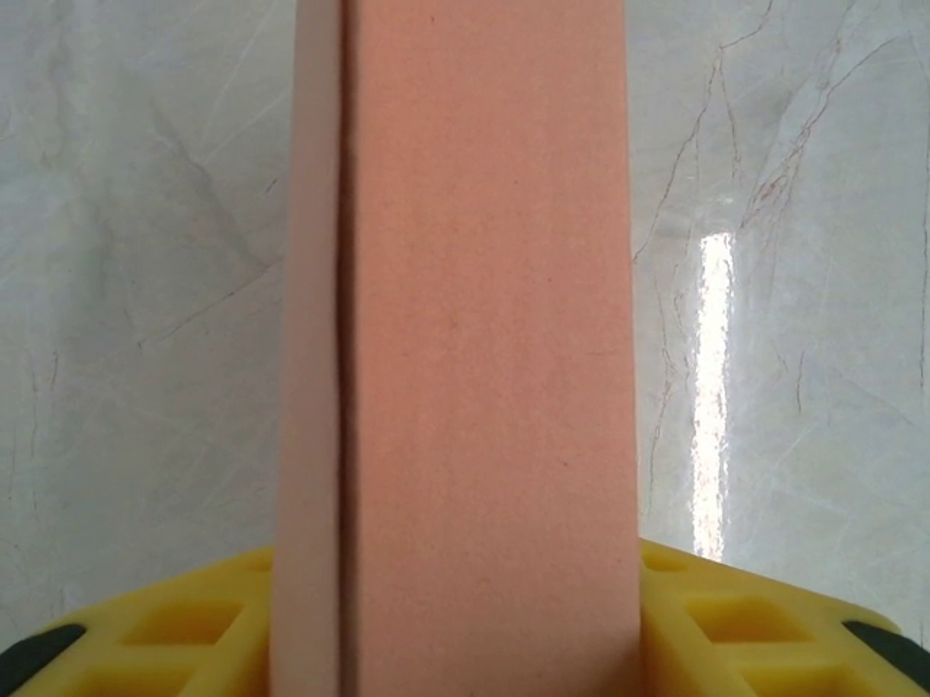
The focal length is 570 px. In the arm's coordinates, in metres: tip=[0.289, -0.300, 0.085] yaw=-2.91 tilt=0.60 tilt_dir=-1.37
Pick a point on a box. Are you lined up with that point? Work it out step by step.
Box: pixel (481, 334)
Spot straight below the gripper: (461, 566)
Error right in the picture ≈ 0.001 m
Error up in the picture ≈ 0.032 m
Picture right, in the arm's axes = (cos(yaw), sin(yaw)) = (cos(-2.91), sin(-2.91)) = (-0.973, -0.230)
Picture up, in the arm's axes = (-sin(yaw), cos(yaw)) = (0.230, -0.973)
Move = error right × picture right + error up × picture up = 0.001 × (-0.973, -0.230) + 0.032 × (0.230, -0.973) = (0.006, -0.031) m
New position = tip + move = (0.289, -0.300) + (0.006, -0.031) = (0.295, -0.331) m
Length of the move = √(0.006² + (-0.031)²) = 0.032 m
Lined up (within 0.02 m)? 0.032 ≥ 0.02, so no
